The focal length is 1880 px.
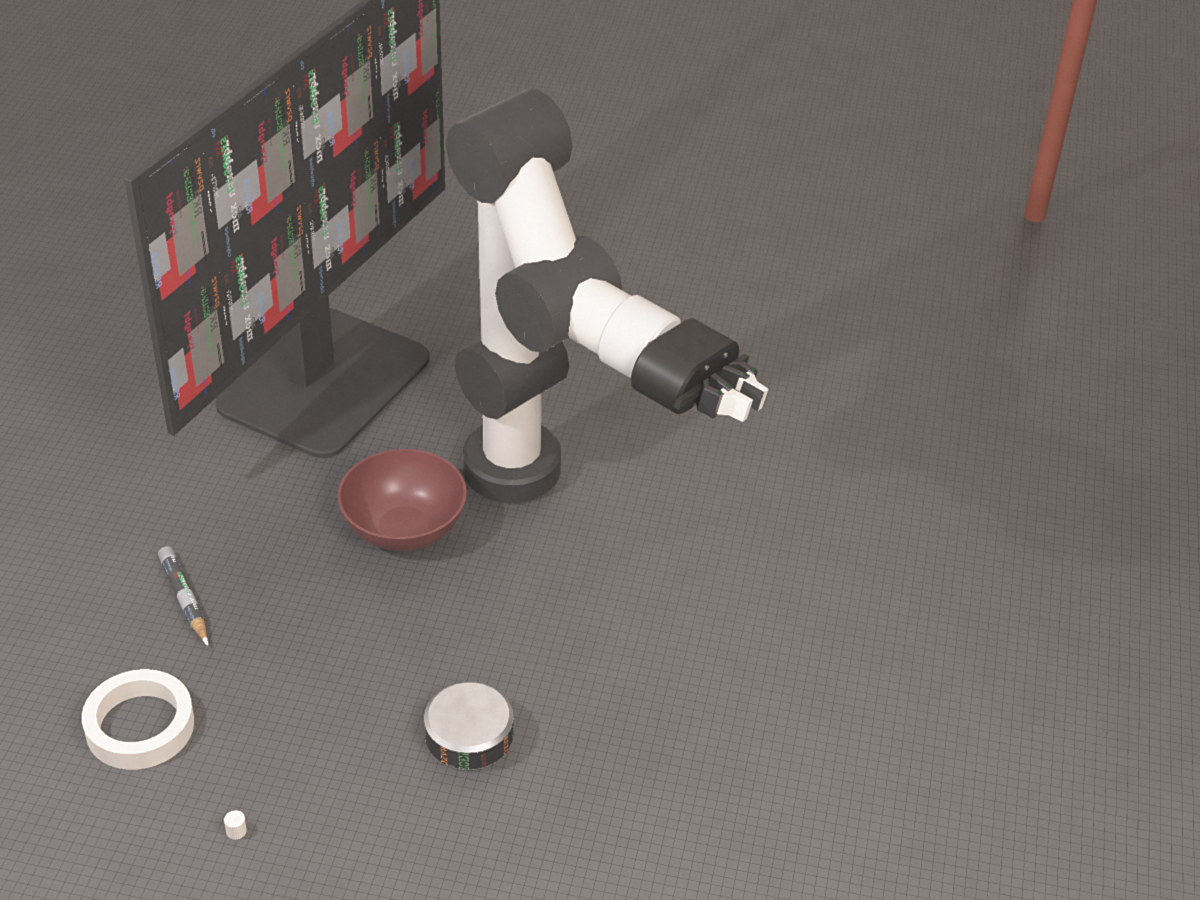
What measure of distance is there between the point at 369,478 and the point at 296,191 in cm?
31.5

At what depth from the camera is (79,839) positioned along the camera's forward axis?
171.3cm

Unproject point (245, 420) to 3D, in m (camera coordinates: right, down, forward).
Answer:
(-0.399, -0.033, 2.116)

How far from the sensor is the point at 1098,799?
1781 millimetres

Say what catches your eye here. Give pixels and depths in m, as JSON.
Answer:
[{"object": "monitor", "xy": [293, 231], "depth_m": 1.993}, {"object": "cap", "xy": [235, 825], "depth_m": 1.706}]

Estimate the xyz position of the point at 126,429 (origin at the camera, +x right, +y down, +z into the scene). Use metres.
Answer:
(-0.533, -0.023, 2.114)

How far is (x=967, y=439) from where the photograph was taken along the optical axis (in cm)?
214.5

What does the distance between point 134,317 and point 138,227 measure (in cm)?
52.5

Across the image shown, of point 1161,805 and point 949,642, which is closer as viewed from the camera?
point 1161,805

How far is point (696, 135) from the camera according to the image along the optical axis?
258.0cm

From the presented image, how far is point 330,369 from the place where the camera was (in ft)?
7.17

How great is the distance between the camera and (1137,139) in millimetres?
2607

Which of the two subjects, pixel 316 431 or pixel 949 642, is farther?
pixel 316 431

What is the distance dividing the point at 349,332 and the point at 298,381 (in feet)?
0.36

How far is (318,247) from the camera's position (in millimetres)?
2050

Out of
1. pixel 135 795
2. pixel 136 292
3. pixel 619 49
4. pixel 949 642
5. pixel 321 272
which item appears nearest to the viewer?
pixel 135 795

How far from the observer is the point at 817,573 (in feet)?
6.51

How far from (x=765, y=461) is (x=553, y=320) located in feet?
1.52
